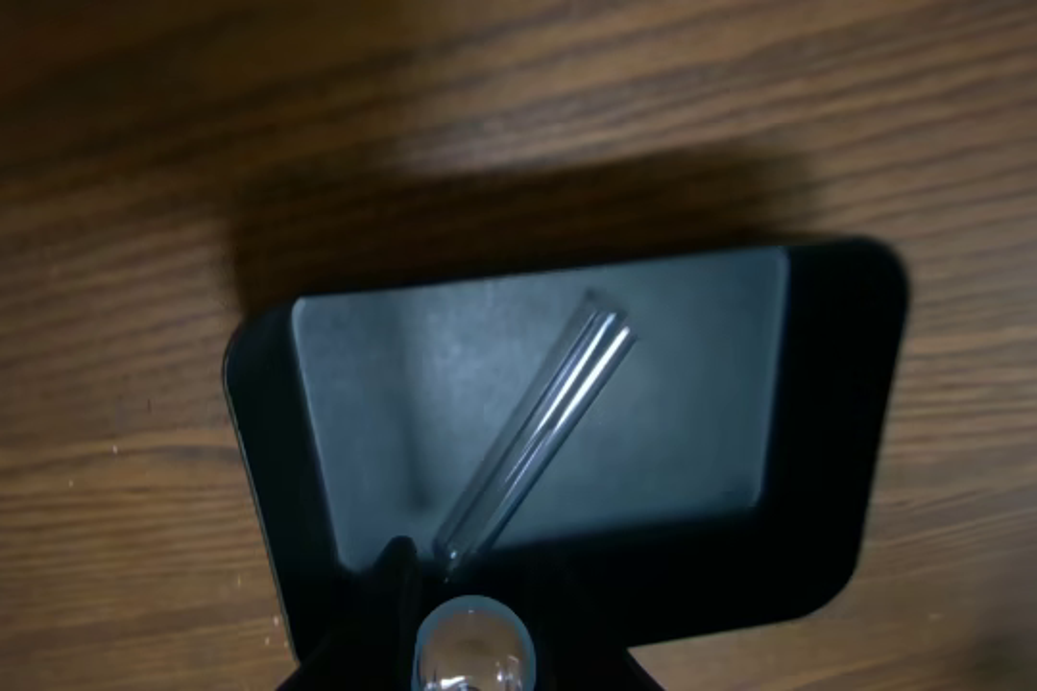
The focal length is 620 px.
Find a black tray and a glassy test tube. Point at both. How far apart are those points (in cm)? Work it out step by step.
Black tray: at (696, 505), depth ≈ 23.4 cm
Glassy test tube: at (588, 354), depth ≈ 20.6 cm
Offset in the image plane ≈ 7.4 cm
Depth offset = 23.4 − 20.6 = 2.8 cm
Total distance = √(offset in the image plane² + depth offset²) = √(7.4² + 2.8²) = 7.9 cm
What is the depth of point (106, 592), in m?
0.21
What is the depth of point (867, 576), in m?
0.27
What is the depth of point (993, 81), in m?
0.20
